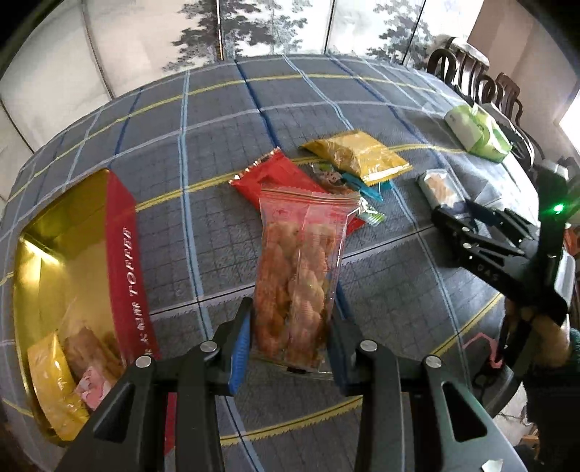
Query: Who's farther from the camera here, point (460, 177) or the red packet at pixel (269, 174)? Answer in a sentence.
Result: Point (460, 177) is the farther one.
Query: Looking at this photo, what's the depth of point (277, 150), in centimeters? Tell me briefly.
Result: 20.7 centimeters, roughly.
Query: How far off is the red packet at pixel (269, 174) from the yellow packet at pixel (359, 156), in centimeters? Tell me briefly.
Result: Roughly 8.2 centimeters in a straight line.
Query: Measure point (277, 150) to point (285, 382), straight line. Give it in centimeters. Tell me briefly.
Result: 20.4 centimeters or so.
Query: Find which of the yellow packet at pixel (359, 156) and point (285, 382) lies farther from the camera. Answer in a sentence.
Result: The yellow packet at pixel (359, 156) is further.
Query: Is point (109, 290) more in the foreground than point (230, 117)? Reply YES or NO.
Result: YES
